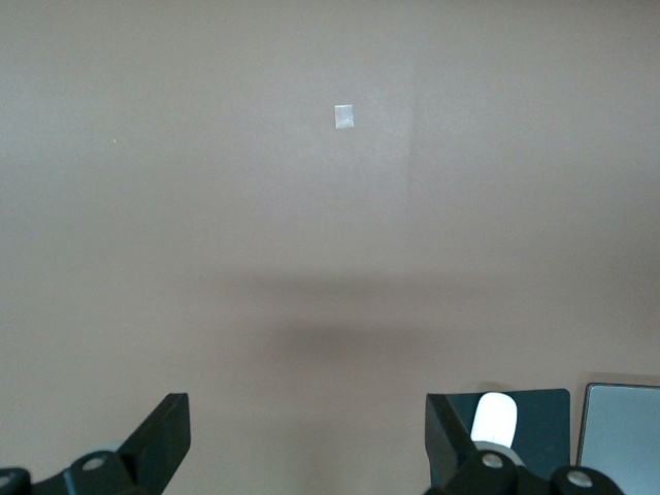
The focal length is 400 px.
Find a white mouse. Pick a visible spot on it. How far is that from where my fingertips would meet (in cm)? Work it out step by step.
Where the fingertips would meet: at (308, 403), depth ≈ 16.4 cm
White mouse: at (496, 417), depth ≈ 57.0 cm
Forward = object depth − fingertip depth = 57.0 − 16.4 = 40.6 cm
Right of the fingertips ≈ 24.5 cm
Down from the fingertips ≈ 17.5 cm
Straight-line distance = √(forward² + right² + down²) = √(40.6² + 24.5² + 17.5²) = 50.5 cm
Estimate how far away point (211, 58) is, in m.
0.54
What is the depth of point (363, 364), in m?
0.59
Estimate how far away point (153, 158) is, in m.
0.56
